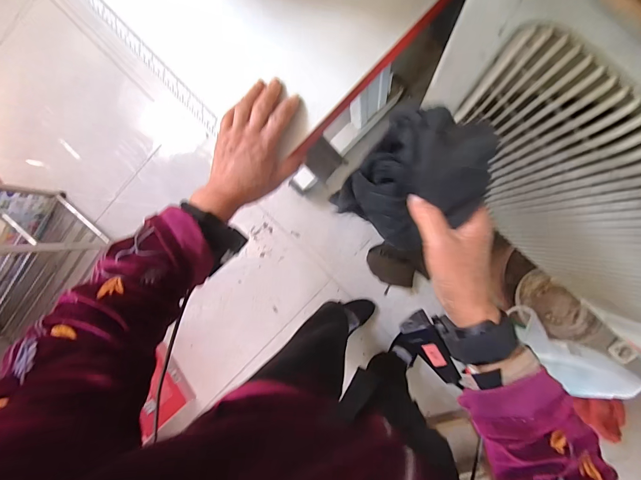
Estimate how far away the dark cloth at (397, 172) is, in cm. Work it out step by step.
Opposite edges: (484, 121), (392, 246)
Actual span ≈ 14.8 cm
Span in pixels = √((484 - 392)² + (246 - 121)²) = 155 px
Focal length ≈ 330 px
Distance from the camera = focal length × actual span / span in pixels = 330 × 14.8 / 155 = 31.5 cm
